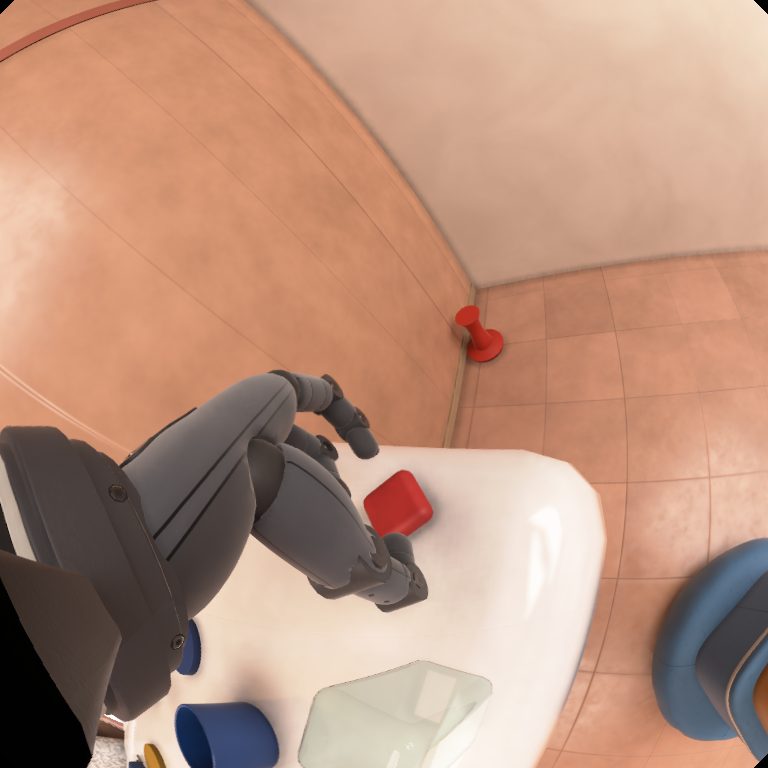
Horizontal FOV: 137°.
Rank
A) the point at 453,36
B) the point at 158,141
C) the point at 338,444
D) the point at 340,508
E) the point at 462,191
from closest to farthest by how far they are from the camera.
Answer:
the point at 340,508, the point at 338,444, the point at 158,141, the point at 453,36, the point at 462,191

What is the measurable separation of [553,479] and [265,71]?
1186 millimetres

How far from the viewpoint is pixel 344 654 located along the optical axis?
146 mm

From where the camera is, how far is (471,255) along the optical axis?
4.687 feet

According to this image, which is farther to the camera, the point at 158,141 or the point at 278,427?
the point at 158,141

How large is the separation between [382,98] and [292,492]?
4.331 ft

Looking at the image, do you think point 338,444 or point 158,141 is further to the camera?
point 158,141

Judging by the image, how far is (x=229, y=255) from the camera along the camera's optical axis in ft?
1.872

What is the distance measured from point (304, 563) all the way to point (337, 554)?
0.010 metres

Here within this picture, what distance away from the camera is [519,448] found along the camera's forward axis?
106.3cm

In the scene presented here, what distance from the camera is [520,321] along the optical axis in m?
1.342

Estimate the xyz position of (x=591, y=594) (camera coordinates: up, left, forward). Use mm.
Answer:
(-118, -116, 126)

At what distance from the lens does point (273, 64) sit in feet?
2.018

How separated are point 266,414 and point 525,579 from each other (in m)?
0.141

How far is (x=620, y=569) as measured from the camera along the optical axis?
0.648 meters

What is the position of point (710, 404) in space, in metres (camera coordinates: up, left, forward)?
(-0.068, -1.087, 0.672)

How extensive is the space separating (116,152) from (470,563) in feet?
2.612

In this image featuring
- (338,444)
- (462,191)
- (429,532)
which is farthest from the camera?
(462,191)

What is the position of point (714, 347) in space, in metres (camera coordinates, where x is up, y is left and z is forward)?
(0.134, -1.209, 0.723)

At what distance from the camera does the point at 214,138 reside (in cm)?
51.3

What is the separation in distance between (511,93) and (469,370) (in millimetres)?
1141

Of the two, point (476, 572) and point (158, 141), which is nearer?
point (476, 572)

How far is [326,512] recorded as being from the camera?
8.4 centimetres
